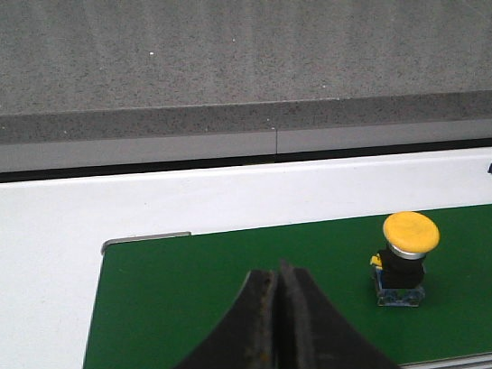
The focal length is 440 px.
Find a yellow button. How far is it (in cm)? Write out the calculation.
Pixel: (410, 230)
Edges: (383, 227), (439, 236)
Apparent size = √((439 − 383)² + (236 − 227)²) = 57 px
Physical size ≈ 3.8 cm
Distance from the camera = focal length × physical size / apparent size = 440 × 3.8 / 57 = 29.3 cm
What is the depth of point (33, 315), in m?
0.423
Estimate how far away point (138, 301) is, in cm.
35.6
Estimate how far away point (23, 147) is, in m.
0.547
